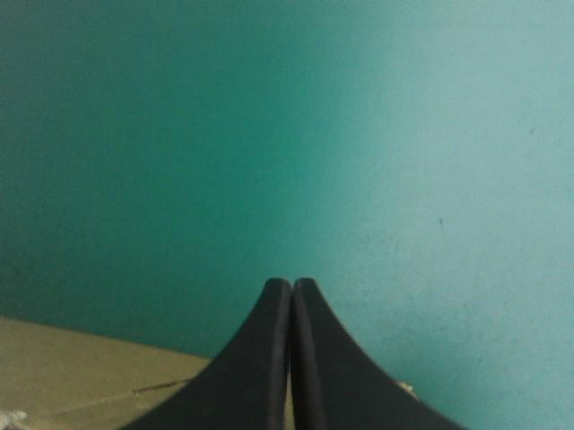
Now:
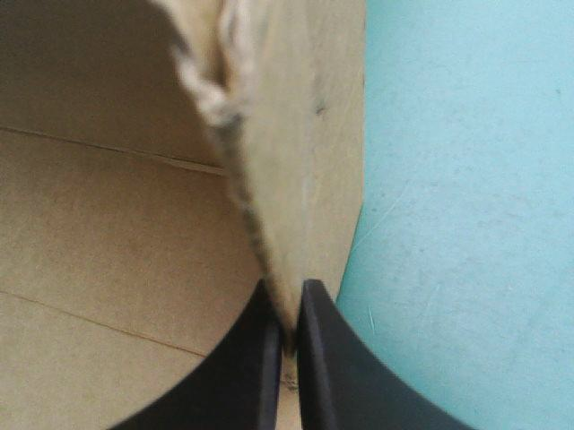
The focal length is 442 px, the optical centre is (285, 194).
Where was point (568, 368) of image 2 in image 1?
out of view
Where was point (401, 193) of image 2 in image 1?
hidden
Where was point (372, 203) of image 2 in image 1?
hidden
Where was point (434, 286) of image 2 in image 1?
hidden
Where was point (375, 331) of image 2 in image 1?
out of view
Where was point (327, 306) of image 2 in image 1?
on the gripper
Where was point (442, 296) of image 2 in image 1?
hidden
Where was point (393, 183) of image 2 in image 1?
hidden
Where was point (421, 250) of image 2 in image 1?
hidden
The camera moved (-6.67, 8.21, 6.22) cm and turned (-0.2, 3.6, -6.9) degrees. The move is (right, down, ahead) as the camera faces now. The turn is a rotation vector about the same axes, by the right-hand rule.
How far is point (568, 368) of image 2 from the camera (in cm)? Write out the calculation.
Same point in image 1: out of view, so can't triangulate
Depth ≈ 19.6 cm
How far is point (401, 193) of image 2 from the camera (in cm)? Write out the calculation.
Same point in image 1: hidden, so can't triangulate
Depth ≈ 23.7 cm
